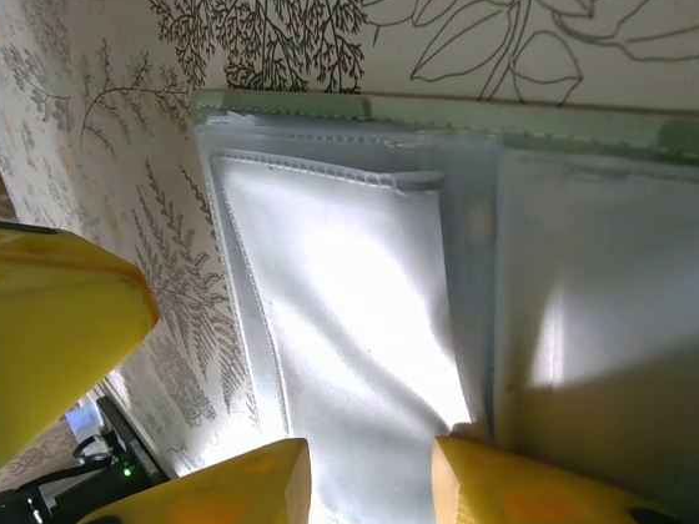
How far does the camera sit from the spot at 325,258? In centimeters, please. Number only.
10.0
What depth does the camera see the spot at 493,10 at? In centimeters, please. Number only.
6.2
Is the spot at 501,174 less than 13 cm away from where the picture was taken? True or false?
True.
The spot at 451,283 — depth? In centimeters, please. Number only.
7.7
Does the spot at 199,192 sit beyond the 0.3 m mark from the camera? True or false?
False.
